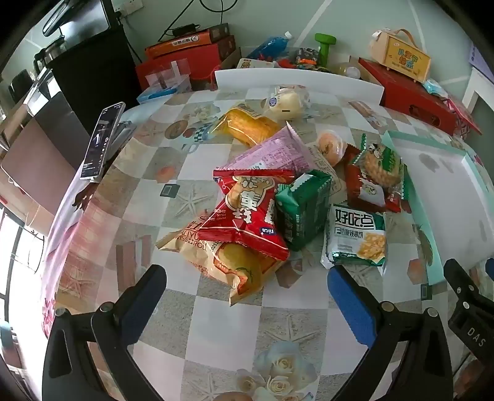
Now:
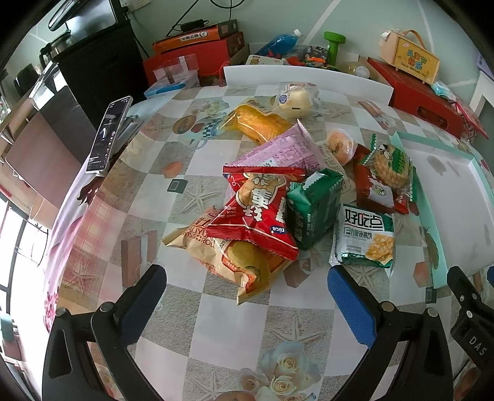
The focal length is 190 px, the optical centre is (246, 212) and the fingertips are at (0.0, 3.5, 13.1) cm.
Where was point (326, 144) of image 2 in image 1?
[316, 145]
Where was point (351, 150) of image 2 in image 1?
[341, 150]
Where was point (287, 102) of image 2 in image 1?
[277, 105]
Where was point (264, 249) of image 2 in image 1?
[255, 250]
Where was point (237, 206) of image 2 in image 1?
[227, 209]
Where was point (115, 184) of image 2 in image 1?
[109, 190]
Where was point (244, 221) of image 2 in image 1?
[234, 223]
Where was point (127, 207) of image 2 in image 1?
[122, 213]
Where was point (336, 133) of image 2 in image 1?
[325, 134]
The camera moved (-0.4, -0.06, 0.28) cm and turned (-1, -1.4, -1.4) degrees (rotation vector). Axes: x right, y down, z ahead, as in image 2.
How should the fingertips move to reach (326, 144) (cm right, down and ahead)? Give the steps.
In image 1: (316, 145)
Lens distortion: too large to triangulate
Depth ≈ 21.3 cm
Right of the camera ≈ 10.1 cm
Down from the camera ≈ -8.5 cm
Offset = (right, down, depth) - fingertips = (10.1, -8.5, 21.3) - (0.0, 3.5, 13.1) = (10.1, -12.0, 8.2) cm
If I closed now, would that point be between the fingertips? no
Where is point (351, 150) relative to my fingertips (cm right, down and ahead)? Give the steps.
In image 1: (341, 150)
Lens distortion: too large to triangulate
Depth ≈ 18.6 cm
Right of the camera ≈ 12.2 cm
Down from the camera ≈ -7.1 cm
Offset = (right, down, depth) - fingertips = (12.2, -7.1, 18.6) - (0.0, 3.5, 13.1) = (12.2, -10.6, 5.5) cm
If I closed now, would that point be between the fingertips? no
